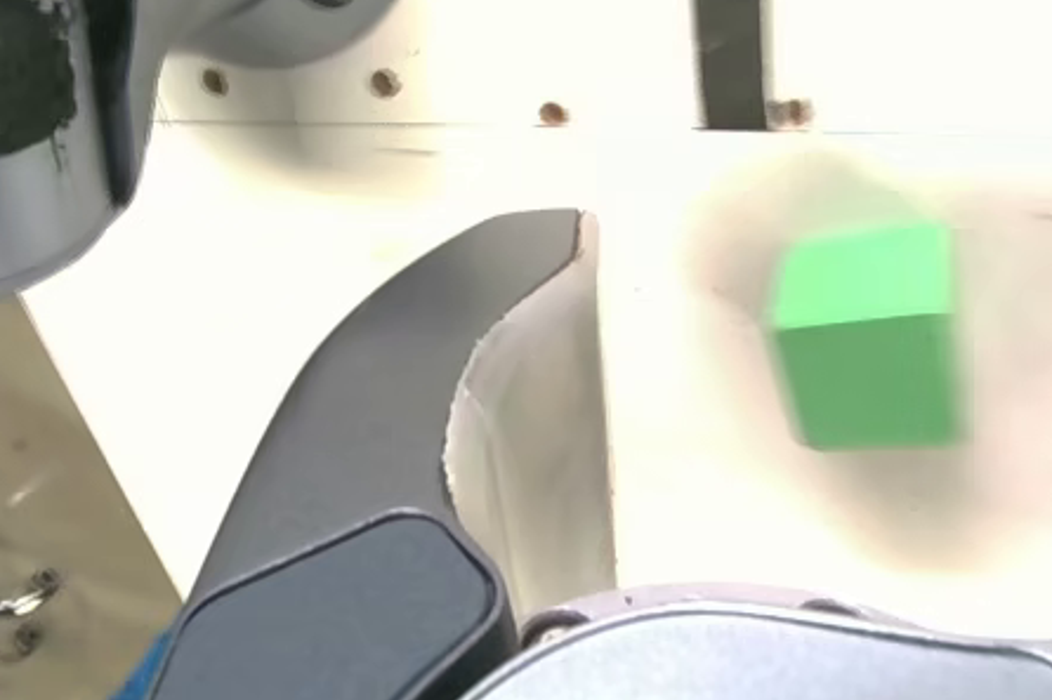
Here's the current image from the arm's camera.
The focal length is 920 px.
- Starting from the centre of the picture, which direction leads away from the green block at (862, 309), left or right?
- Left.
- A puck slides from the green block at (862, 309) horizontally toward the right border of the image. Will it go over the image's central vertical line?
- No.
